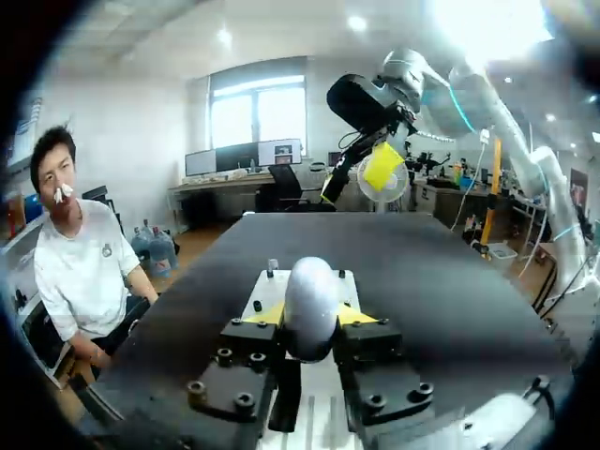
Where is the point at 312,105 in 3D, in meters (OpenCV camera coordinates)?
(0.056, -1.775, 2.430)

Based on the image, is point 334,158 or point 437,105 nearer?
point 437,105

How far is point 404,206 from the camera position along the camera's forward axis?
1906 mm

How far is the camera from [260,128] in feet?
8.849

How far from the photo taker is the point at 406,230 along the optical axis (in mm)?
507

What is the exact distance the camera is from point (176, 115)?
6.975ft

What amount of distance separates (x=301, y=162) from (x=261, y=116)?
1.129m

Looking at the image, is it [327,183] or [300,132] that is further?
[300,132]

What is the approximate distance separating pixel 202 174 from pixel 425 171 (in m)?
2.796

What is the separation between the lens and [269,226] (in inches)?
22.63

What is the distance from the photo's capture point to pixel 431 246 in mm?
409

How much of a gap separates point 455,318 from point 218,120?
3541mm

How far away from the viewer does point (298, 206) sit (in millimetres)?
1915

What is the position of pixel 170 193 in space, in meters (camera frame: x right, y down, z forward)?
(-1.981, -0.512, 2.286)

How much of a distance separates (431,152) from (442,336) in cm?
301.8

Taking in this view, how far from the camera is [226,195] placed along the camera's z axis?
114.56 inches

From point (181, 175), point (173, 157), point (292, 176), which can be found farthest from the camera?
point (181, 175)

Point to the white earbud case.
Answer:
(310,305)
